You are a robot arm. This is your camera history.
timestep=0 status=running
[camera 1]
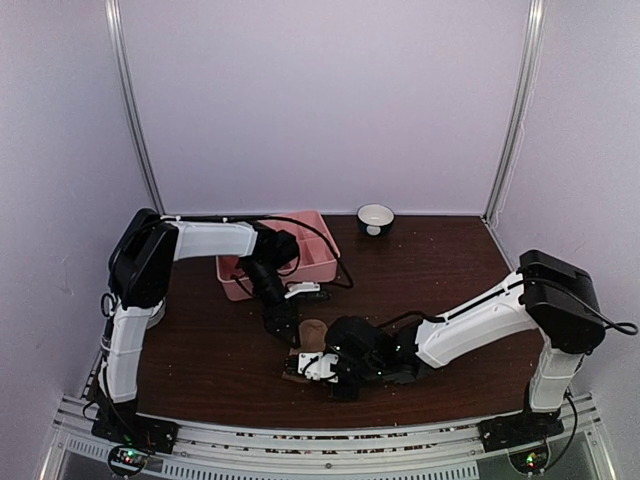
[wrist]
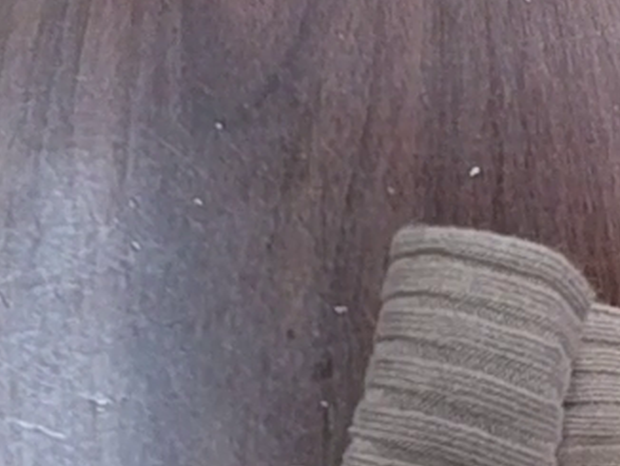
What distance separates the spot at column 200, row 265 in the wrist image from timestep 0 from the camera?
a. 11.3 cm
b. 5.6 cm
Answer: a
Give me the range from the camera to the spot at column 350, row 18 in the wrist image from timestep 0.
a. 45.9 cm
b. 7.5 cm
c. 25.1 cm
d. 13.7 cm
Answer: d
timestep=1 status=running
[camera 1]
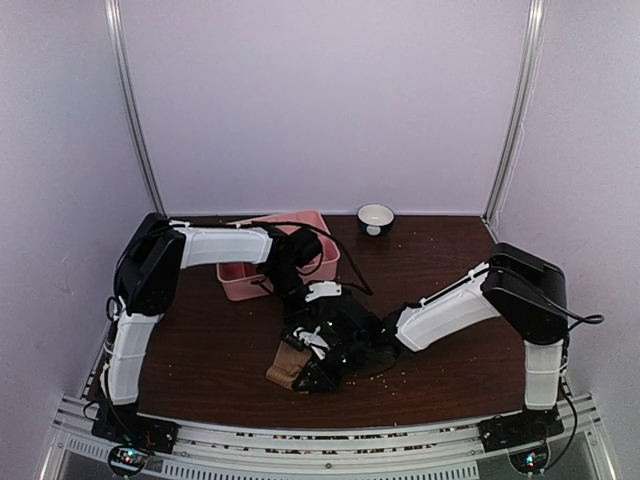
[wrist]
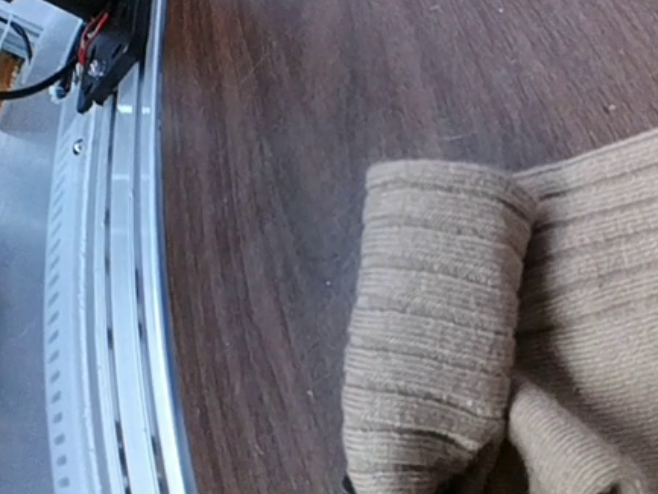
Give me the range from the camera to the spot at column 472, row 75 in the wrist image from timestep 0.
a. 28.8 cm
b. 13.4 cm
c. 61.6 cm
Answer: b
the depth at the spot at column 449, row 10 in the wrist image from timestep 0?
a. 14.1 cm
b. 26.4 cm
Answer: a
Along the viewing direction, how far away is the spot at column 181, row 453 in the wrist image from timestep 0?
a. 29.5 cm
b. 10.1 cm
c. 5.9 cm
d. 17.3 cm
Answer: b
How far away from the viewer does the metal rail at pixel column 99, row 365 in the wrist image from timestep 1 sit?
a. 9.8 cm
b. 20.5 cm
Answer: b
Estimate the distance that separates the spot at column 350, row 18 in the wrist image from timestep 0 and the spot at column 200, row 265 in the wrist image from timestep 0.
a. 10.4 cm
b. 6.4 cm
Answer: b
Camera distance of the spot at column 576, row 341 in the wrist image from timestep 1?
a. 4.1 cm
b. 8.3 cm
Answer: b
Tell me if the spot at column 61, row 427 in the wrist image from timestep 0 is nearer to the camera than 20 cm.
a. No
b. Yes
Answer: b
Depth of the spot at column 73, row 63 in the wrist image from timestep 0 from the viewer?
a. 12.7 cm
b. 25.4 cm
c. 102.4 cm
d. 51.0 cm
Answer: a
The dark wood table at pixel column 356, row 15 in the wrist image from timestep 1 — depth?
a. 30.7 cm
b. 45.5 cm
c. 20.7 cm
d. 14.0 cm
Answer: d
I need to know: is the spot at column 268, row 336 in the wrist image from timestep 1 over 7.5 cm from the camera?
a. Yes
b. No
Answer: a
